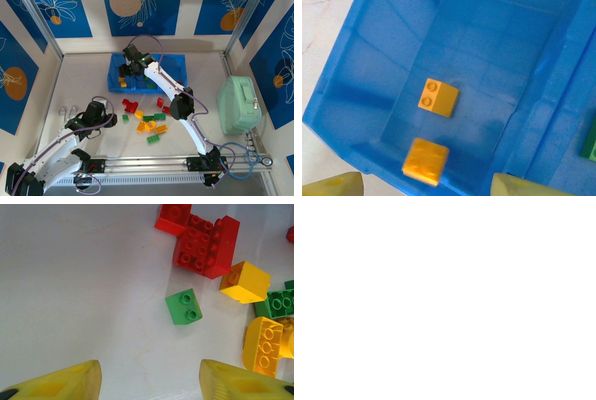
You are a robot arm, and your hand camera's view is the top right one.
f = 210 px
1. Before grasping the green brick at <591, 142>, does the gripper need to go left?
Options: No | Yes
No
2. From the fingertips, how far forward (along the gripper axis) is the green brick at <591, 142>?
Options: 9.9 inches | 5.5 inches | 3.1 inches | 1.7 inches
3.1 inches
